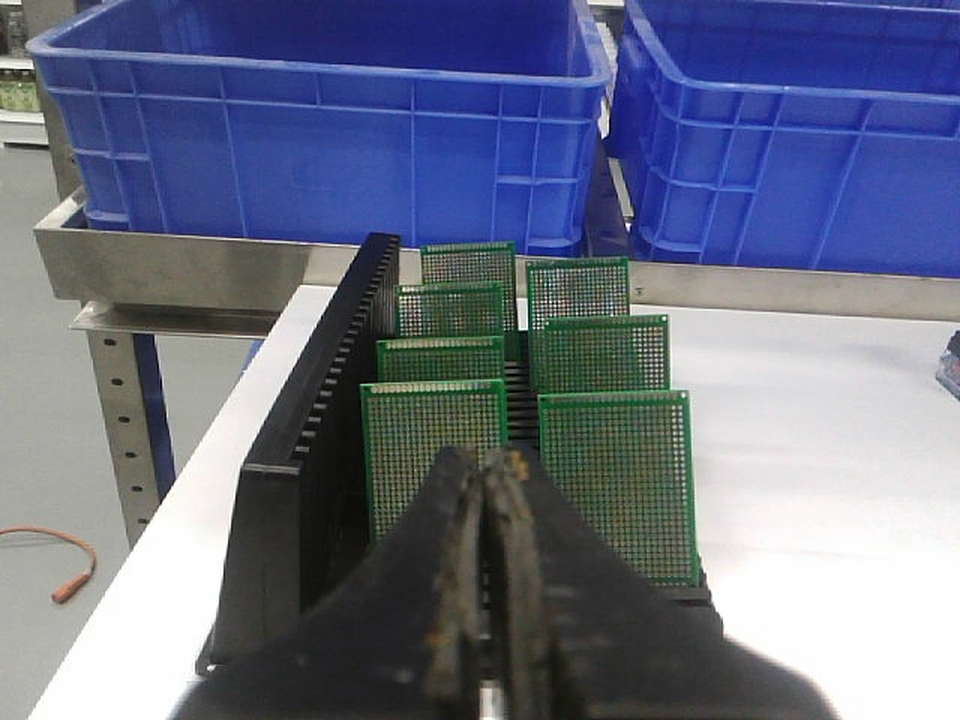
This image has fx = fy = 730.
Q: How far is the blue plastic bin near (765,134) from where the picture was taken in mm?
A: 543 mm
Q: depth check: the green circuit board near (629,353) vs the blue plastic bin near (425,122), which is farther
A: the blue plastic bin
